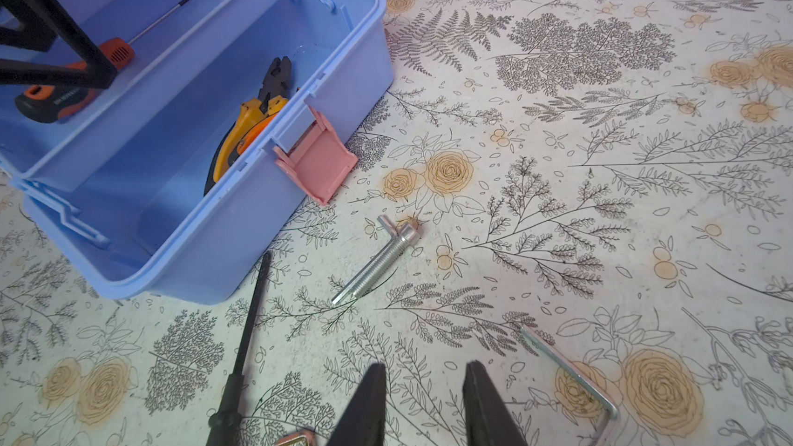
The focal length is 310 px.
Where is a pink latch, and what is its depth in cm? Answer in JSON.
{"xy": [320, 162], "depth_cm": 24.5}
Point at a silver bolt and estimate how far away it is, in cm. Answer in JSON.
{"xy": [403, 236], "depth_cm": 22.3}
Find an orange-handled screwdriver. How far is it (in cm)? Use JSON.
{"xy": [59, 106], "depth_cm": 23.3}
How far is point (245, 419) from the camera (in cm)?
19.8
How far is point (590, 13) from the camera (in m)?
0.313
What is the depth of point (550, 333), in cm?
19.1
